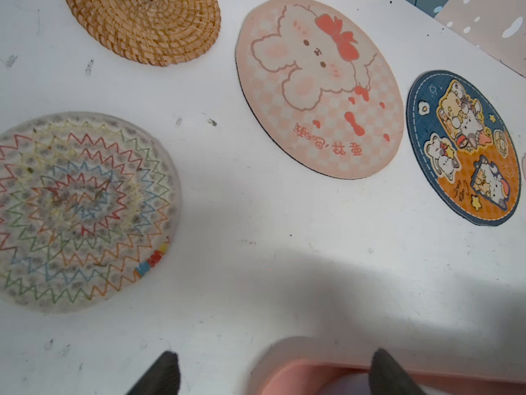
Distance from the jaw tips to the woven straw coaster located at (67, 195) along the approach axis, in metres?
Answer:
0.077 m
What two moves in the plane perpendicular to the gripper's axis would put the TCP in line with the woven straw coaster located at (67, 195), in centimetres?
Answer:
Left 11.4 cm, then up 2.3 cm
